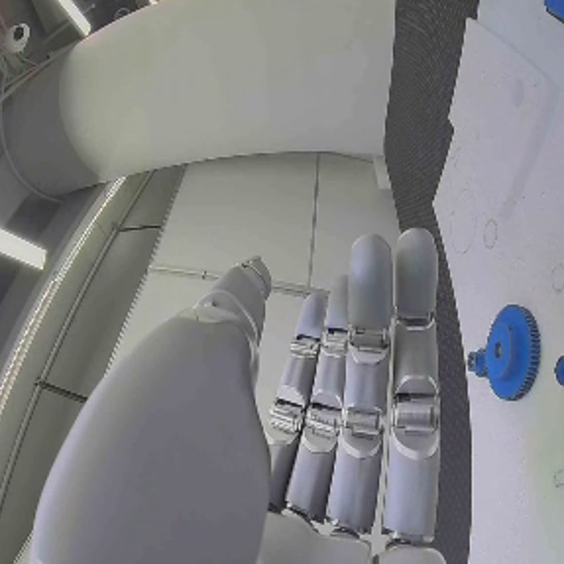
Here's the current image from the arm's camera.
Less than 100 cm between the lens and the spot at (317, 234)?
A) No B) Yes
A
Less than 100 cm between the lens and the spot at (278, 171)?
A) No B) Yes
A
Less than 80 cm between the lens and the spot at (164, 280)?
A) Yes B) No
B
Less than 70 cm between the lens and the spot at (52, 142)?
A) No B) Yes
A
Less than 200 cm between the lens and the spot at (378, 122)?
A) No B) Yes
B
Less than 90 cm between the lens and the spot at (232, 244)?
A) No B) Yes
A
